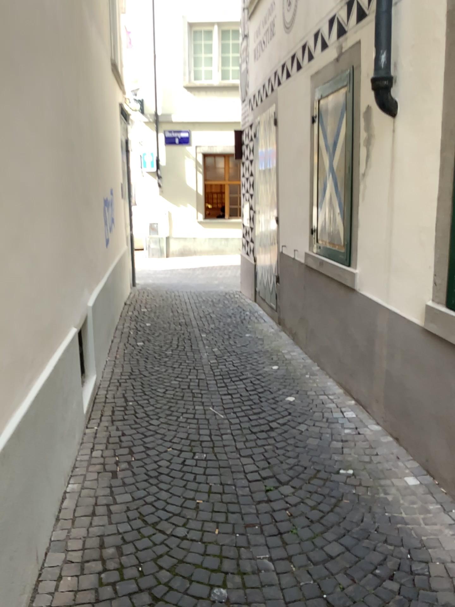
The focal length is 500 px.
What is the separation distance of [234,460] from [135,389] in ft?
4.77

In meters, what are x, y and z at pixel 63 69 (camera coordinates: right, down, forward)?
(-1.01, -1.42, 3.13)

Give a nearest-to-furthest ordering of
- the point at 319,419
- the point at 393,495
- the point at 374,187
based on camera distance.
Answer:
1. the point at 393,495
2. the point at 374,187
3. the point at 319,419

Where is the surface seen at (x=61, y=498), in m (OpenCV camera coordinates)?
(-0.88, 1.07, 2.67)

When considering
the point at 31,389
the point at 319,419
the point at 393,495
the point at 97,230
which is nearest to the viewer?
the point at 31,389

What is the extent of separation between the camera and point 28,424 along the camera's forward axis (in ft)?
6.68

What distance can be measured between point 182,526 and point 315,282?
291 cm

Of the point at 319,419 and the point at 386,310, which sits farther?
the point at 319,419

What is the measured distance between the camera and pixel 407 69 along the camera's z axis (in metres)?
2.93

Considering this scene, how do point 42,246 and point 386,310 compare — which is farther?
point 386,310

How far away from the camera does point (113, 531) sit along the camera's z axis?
246 cm

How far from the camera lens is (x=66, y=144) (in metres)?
3.14

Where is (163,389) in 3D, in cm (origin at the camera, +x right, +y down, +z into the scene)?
(-56, 81, 443)

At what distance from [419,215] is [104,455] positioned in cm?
243

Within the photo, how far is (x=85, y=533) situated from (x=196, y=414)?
61.7 inches

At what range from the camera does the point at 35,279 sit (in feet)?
7.58

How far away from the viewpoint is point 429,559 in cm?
228

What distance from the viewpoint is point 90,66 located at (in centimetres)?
471

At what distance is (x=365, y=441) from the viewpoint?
3.40 m

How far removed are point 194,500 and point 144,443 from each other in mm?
743

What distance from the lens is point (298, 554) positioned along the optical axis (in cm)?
235

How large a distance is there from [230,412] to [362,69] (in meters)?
2.72

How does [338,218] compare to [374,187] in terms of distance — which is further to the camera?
[338,218]
